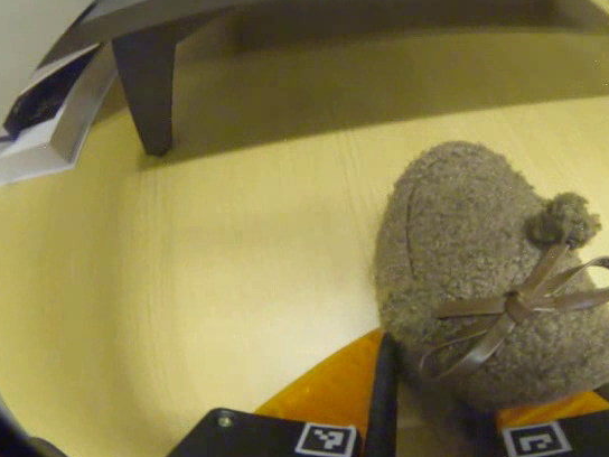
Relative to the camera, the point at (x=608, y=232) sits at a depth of 159 mm.
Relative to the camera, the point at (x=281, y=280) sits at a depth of 188 mm.
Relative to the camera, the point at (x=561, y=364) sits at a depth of 80 mm.
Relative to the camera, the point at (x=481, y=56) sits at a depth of 231 mm.
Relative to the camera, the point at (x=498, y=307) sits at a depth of 97 mm.
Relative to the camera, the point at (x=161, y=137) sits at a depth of 220 mm.
